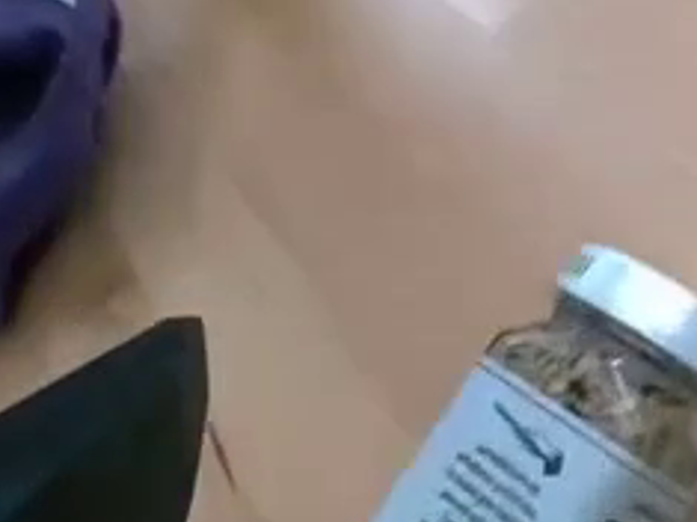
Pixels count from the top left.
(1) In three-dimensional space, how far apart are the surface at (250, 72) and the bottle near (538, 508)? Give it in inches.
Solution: 9.1 in
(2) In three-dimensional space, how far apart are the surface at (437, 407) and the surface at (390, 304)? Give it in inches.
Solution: 1.5 in
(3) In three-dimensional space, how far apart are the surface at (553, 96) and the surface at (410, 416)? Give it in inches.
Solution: 4.0 in
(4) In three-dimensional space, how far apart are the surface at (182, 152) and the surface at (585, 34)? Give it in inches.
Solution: 6.5 in
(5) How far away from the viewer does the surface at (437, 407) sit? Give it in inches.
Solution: 10.3 in
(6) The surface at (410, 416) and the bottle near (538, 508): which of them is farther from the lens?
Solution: the surface at (410, 416)
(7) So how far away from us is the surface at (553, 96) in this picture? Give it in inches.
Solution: 11.0 in
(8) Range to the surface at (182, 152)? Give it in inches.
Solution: 14.7 in
